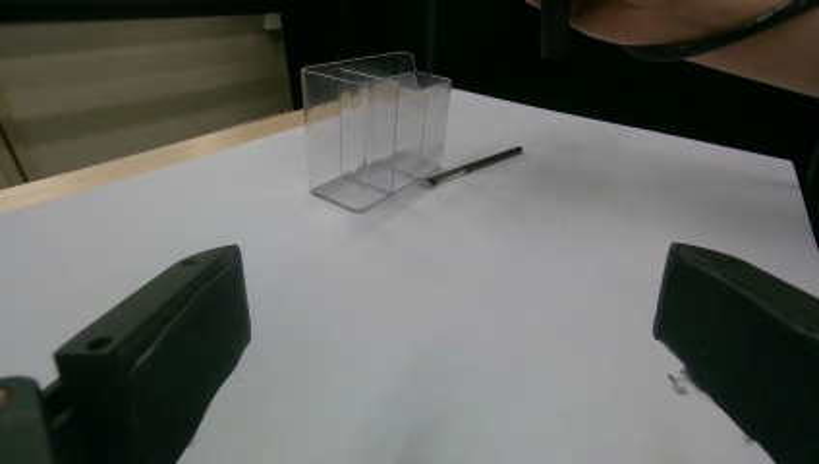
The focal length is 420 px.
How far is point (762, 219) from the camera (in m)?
0.369
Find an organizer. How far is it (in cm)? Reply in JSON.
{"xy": [377, 103], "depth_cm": 29.9}
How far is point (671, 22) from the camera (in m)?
0.315
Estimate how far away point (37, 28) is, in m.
1.076
